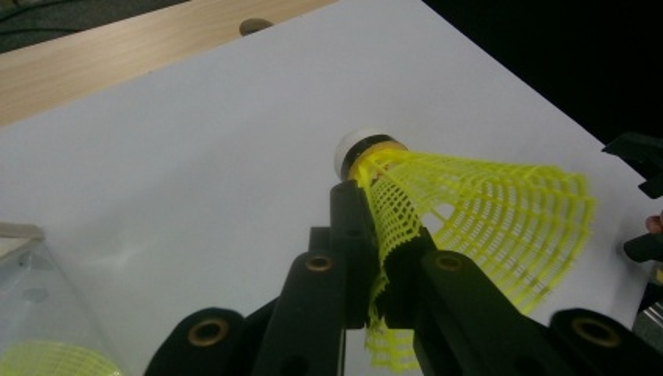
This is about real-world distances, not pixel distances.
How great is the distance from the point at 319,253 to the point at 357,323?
2.0 centimetres

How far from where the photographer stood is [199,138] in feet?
1.022

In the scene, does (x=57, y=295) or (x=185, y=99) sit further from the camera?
(x=185, y=99)

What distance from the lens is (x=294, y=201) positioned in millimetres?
305

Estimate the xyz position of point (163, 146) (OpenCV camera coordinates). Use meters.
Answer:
(-0.150, -0.037, 0.299)

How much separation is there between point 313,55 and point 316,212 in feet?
0.666

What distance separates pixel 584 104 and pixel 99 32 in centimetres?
76.8

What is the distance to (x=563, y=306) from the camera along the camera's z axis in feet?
1.052

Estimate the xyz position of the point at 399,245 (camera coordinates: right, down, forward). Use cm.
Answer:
(1.6, 1.4, 8.1)

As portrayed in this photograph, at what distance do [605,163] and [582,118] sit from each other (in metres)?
0.249

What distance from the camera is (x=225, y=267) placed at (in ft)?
0.867

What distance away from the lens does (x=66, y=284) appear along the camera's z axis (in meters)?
0.233

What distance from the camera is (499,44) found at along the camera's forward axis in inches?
27.34

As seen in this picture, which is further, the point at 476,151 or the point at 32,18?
the point at 32,18

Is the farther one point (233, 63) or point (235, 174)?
point (233, 63)

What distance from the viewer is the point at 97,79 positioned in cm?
33.9

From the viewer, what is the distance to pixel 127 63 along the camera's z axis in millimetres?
356
